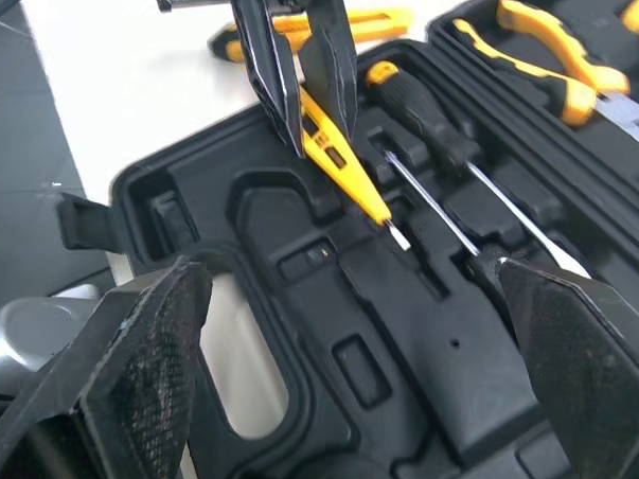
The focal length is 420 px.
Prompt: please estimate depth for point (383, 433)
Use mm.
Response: 152 mm

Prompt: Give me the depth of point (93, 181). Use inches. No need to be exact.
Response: 10 in

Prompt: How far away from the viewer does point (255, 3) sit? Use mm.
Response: 173 mm

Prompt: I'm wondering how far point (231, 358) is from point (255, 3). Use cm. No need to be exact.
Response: 15 cm

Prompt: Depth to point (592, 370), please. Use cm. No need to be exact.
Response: 7 cm

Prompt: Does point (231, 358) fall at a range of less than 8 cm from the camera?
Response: no

